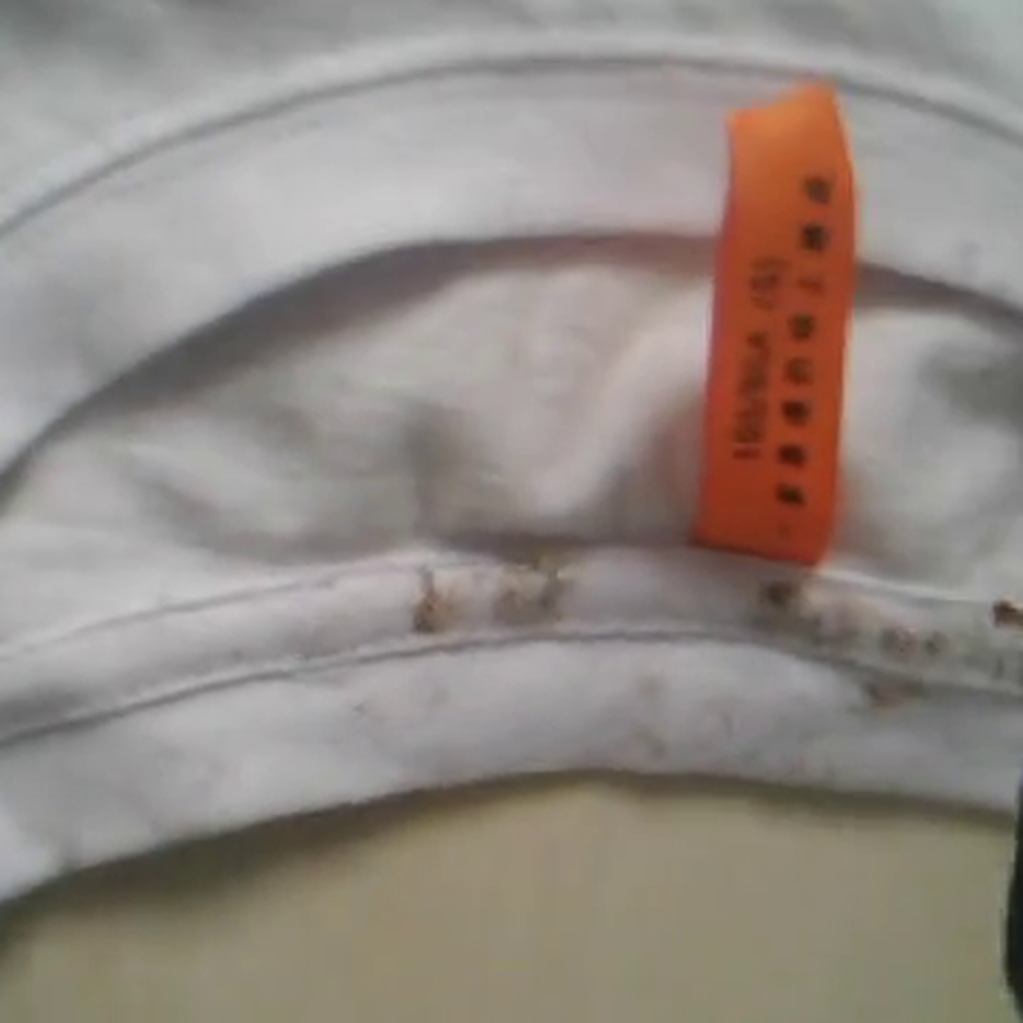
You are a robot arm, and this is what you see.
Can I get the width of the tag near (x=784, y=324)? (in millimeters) 13 mm
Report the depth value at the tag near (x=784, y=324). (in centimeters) 13.0 cm or so.
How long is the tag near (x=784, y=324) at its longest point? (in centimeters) I make the tag near (x=784, y=324) about 4.7 cm.
